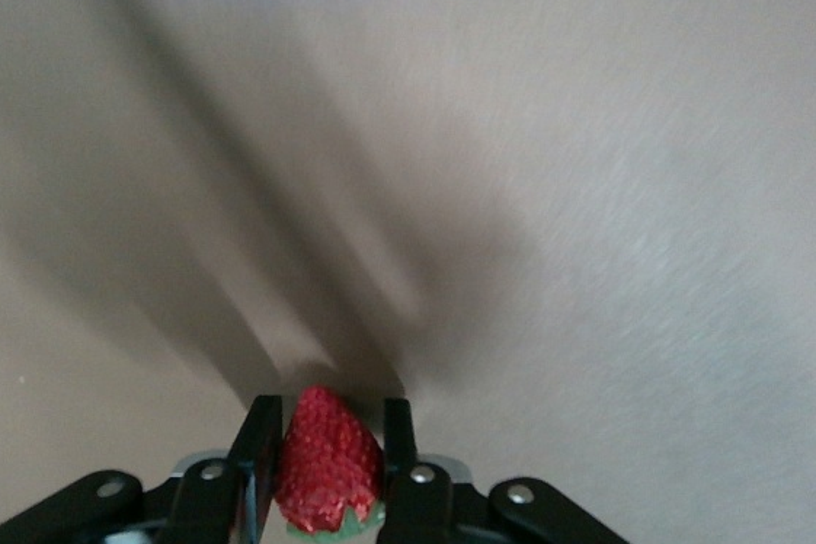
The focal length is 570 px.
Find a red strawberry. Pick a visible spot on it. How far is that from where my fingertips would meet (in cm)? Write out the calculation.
Where the fingertips would meet: pixel (331, 452), depth: about 16.4 cm
Red strawberry: pixel (330, 466), depth: about 13.5 cm
Ahead = object depth - fingertip depth = 13.5 - 16.4 = -2.9 cm
Right of the fingertips: about 0.2 cm
Down from the fingertips: about -0.8 cm
Total distance = sqrt(ahead^2 + right^2 + down^2) = sqrt((-2.9)^2 + 0.2^2 + (-0.8)^2) = 3.0 cm
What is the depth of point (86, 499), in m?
0.107
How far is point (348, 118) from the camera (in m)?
0.131
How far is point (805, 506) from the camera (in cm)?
15.4
